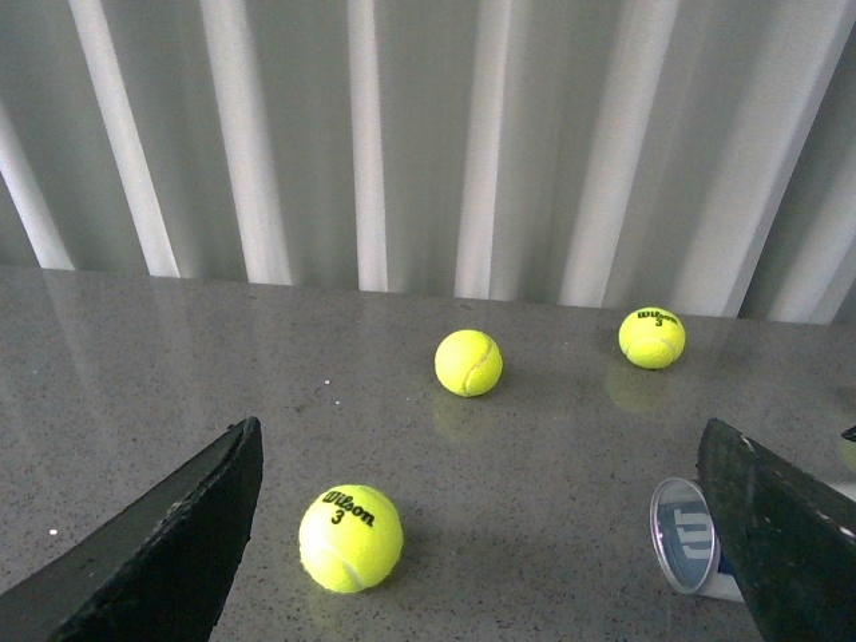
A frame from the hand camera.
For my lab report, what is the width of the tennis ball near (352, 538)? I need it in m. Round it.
~0.06 m.
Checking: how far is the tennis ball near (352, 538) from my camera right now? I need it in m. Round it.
~0.33 m.
